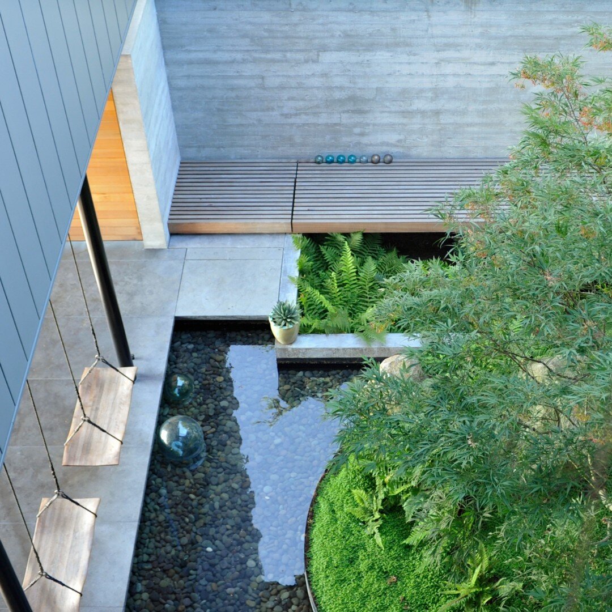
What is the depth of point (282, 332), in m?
8.156
